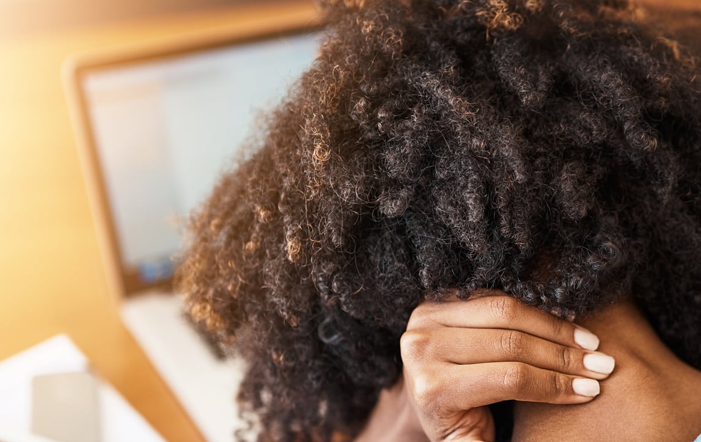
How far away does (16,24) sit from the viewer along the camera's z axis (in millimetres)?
2891

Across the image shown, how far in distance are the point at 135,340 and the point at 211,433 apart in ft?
0.82

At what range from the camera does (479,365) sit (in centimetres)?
70

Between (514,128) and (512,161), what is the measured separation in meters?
0.03

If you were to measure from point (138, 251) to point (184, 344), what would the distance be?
0.57ft

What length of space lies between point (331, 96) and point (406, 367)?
9.7 inches

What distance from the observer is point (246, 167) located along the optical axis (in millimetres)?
825

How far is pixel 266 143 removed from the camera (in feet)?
2.63

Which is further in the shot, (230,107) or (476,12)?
(230,107)

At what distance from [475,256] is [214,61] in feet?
2.55

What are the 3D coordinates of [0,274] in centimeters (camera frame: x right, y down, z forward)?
(-57, 9, 144)

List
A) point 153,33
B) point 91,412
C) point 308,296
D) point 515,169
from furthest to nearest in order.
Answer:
1. point 153,33
2. point 91,412
3. point 308,296
4. point 515,169

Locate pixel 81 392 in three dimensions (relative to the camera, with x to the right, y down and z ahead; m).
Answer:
(-0.36, 0.24, 1.17)

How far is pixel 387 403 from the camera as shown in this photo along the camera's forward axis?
34.9 inches

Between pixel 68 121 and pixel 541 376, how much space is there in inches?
53.6

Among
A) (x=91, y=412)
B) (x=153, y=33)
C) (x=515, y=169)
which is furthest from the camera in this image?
(x=153, y=33)

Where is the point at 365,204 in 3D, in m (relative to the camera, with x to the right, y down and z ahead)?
(0.01, -0.01, 0.72)

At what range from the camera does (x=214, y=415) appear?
3.83ft

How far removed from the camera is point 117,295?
137 centimetres

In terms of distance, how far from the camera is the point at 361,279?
747 mm

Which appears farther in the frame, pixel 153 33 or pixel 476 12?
pixel 153 33

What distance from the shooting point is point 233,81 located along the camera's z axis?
1.38 meters

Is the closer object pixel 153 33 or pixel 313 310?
pixel 313 310
